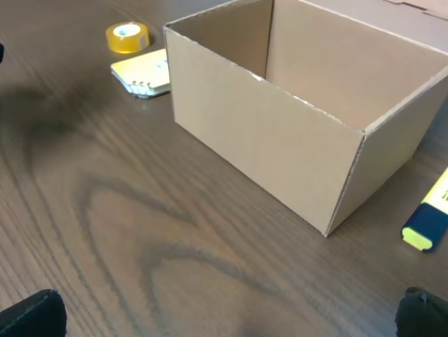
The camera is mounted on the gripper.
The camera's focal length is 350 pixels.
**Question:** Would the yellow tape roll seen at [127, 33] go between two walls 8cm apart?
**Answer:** yes

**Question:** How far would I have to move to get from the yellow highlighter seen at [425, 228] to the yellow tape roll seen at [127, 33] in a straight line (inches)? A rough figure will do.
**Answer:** roughly 16in

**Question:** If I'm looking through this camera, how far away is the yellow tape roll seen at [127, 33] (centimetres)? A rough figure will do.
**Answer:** roughly 45cm

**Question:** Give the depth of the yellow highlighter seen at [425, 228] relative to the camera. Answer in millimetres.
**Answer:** roughly 252mm

